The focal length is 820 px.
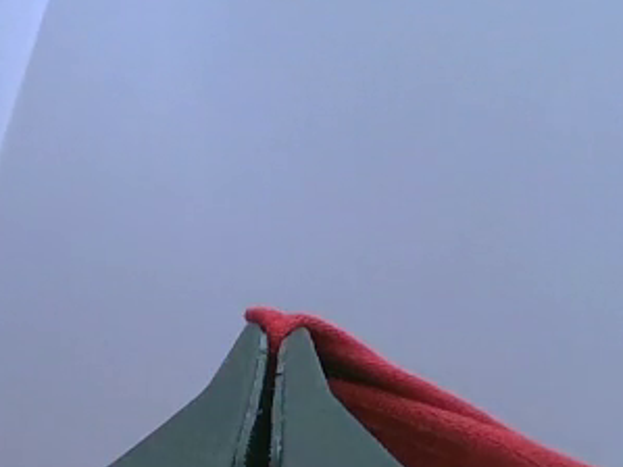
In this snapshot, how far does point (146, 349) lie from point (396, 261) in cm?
26.8

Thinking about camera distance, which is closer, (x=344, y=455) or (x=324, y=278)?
(x=344, y=455)

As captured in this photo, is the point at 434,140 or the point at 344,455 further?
the point at 434,140

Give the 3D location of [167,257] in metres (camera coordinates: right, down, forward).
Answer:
(-0.144, 0.024, 0.817)

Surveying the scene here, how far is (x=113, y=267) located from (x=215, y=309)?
0.111m

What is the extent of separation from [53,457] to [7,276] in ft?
0.647

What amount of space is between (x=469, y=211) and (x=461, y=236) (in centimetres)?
2.6

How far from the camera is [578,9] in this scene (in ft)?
2.543

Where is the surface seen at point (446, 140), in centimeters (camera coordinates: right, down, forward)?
(13.1, -8.9, 79.1)

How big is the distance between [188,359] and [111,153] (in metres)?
0.221

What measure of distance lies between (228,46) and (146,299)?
0.864ft

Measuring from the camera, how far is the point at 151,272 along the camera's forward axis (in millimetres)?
820

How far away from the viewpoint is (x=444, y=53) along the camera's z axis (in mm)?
784

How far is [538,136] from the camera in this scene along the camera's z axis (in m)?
0.786

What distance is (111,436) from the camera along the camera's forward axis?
2.773 ft

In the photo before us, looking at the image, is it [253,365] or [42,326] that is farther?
[42,326]

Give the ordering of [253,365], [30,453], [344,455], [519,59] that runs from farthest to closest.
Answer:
[30,453], [519,59], [253,365], [344,455]

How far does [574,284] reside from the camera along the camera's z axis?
797mm

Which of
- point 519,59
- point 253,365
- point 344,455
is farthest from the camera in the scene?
point 519,59

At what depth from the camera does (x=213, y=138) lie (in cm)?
80.3

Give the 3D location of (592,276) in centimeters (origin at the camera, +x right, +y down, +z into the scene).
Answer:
(27.4, 4.2, 79.5)

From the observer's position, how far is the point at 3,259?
2.715ft

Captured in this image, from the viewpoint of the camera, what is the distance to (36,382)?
84.2 centimetres
